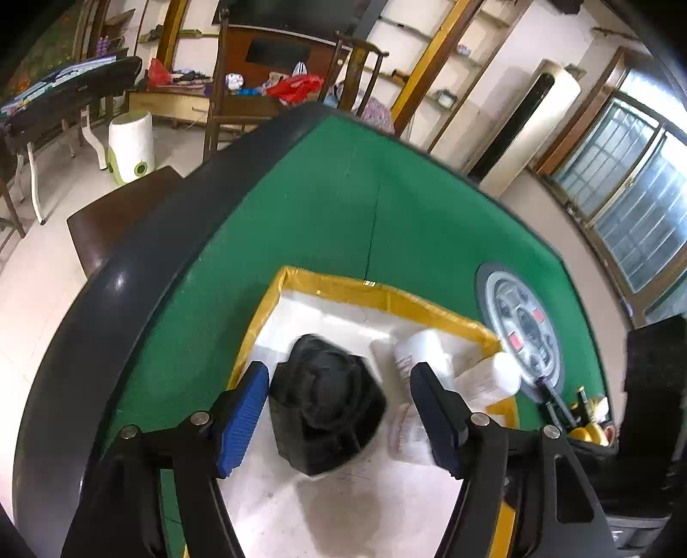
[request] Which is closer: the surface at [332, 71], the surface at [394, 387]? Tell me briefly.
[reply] That would be the surface at [394, 387].
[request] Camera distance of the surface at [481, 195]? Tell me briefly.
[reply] Approximately 21.8in.
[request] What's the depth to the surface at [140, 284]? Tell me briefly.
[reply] Maybe 5.5in.
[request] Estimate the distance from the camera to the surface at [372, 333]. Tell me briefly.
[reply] I'd estimate 7.0in.
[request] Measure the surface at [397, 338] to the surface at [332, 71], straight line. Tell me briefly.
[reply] Close to 77.9in.
